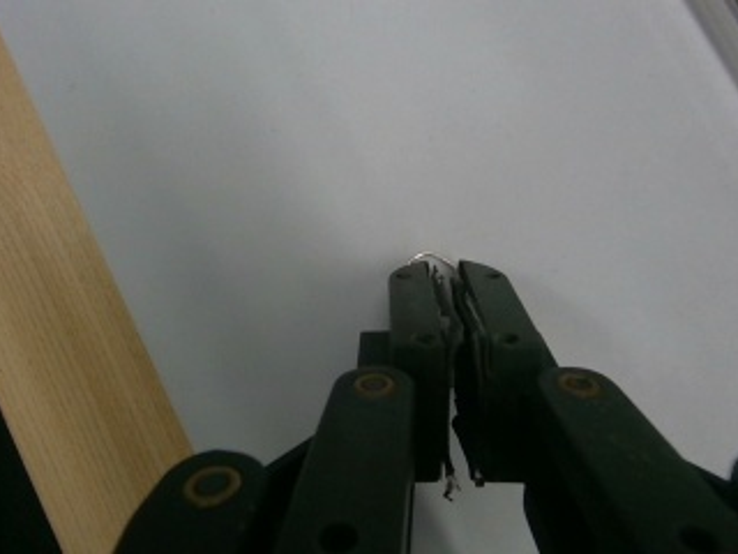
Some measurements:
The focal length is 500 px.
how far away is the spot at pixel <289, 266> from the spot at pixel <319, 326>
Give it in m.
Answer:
0.015
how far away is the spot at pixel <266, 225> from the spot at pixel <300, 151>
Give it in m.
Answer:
0.019
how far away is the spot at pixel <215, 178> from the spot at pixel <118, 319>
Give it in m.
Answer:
0.049
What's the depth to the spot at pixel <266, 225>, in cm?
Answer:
11.8
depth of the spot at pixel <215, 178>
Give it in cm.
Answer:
12.0
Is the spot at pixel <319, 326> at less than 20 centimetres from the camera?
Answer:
Yes
